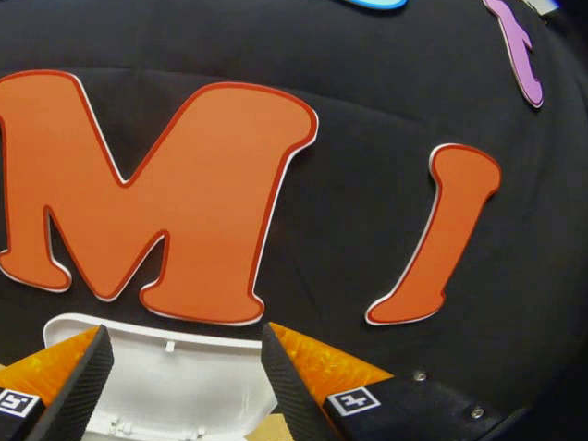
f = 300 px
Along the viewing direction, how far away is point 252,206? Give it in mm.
264 millimeters or so.
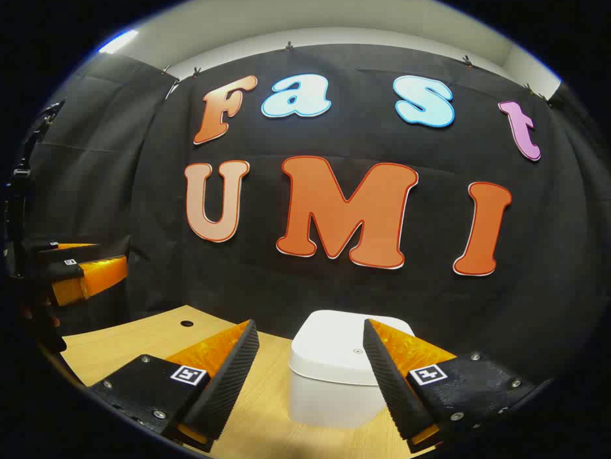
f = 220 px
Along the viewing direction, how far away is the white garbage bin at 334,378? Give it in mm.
211 millimeters or so.
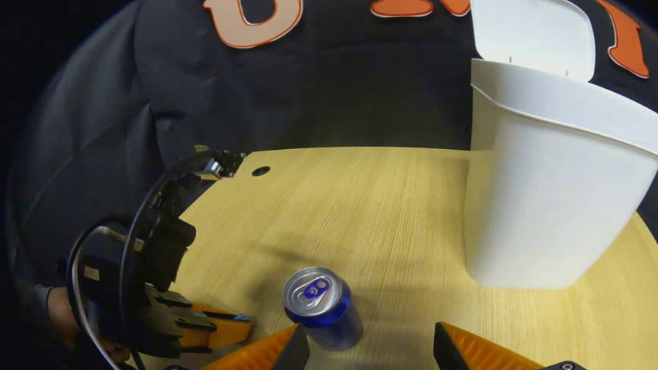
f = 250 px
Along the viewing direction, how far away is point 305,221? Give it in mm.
411 millimeters or so.
